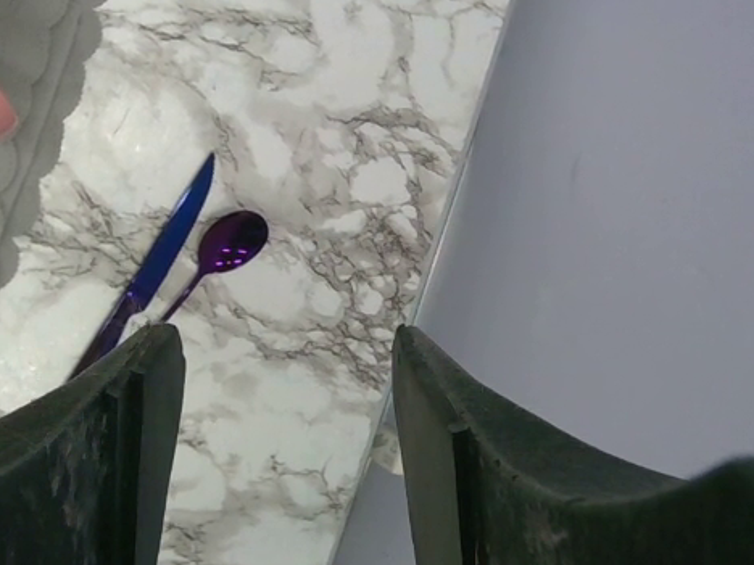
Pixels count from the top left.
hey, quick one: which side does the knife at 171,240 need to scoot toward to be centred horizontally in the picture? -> right
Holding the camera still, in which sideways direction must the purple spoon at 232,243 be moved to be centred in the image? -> right
